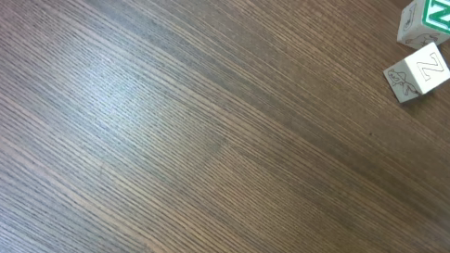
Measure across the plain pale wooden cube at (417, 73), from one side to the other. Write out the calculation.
Physical span ≈ 3.0 cm
Edges: (408, 57), (428, 91)
Span in pixels = √((428 - 408)² + (91 - 57)²) = 39 px
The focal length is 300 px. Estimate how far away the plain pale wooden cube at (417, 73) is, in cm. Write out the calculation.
Distance = focal length × physical span / span in pixels = 300 × 3.0 / 39 = 23.1 cm
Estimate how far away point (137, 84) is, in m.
0.22
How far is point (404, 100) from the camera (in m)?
0.25
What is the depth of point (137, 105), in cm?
21.6
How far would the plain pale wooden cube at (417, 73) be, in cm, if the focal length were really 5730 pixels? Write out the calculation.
Distance = focal length × physical span / span in pixels = 5730 × 3.0 / 39 = 440.8 cm
